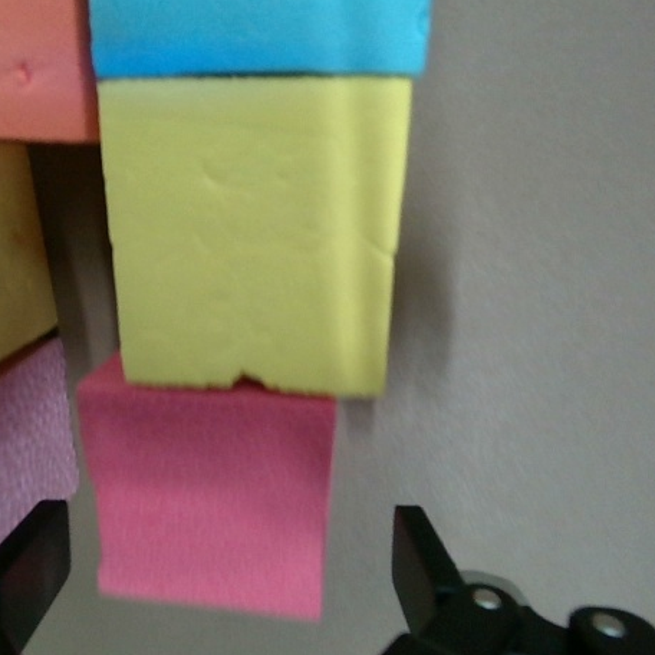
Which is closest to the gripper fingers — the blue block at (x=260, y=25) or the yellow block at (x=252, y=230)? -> yellow block
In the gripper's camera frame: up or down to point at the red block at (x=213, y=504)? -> up
